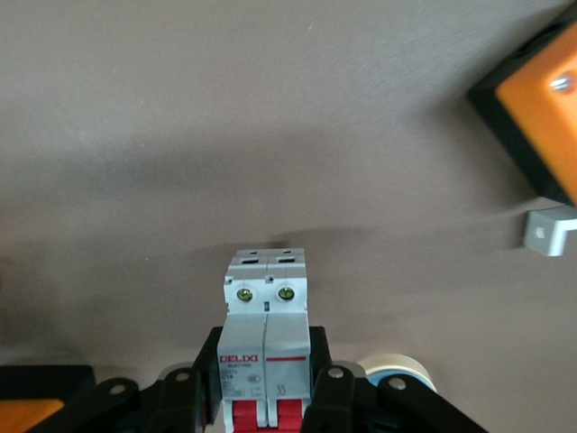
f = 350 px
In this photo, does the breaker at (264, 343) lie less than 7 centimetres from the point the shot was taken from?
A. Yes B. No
B. No
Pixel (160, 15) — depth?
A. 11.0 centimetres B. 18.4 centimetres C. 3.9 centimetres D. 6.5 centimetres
B. 18.4 centimetres
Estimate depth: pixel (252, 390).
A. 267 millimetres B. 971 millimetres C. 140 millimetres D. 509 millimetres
C. 140 millimetres
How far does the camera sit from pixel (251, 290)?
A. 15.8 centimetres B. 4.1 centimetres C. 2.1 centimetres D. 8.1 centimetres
A. 15.8 centimetres
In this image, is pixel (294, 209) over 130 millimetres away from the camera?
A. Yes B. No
A. Yes
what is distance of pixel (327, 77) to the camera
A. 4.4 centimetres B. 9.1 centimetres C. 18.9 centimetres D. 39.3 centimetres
C. 18.9 centimetres
